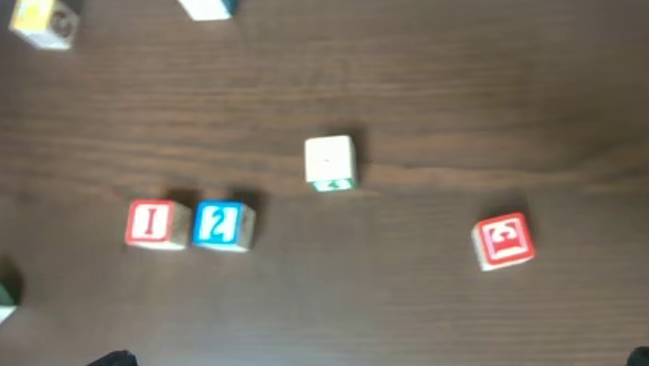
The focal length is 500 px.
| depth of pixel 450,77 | 14.6 in |
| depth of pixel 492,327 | 12.5 in |
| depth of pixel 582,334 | 12.0 in |
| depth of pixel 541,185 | 13.2 in |
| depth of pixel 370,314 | 13.2 in |
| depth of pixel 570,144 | 13.4 in |
